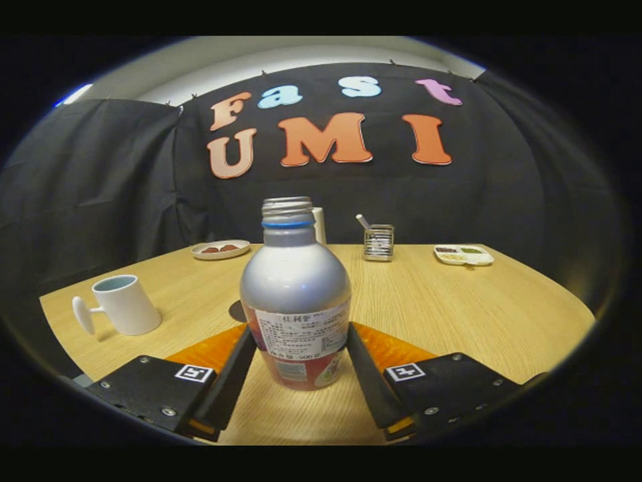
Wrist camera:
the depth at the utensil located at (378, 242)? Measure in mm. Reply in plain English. The z-distance from the camera to the utensil located at (378, 242) is 552 millimeters.
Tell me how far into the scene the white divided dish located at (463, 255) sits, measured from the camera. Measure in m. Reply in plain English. In this image, the depth of the white divided dish located at (463, 255) is roughly 0.502 meters.
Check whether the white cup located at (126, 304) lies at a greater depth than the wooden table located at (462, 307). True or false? False.
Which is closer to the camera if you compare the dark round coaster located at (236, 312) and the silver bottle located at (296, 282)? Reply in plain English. From the camera's viewpoint, the closer of the dark round coaster located at (236, 312) and the silver bottle located at (296, 282) is the silver bottle.
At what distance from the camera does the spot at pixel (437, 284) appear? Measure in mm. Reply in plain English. From where the picture was taken, the spot at pixel (437, 284) is about 370 millimeters away.
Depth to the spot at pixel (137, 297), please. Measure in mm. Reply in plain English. The depth of the spot at pixel (137, 297) is 209 millimeters.
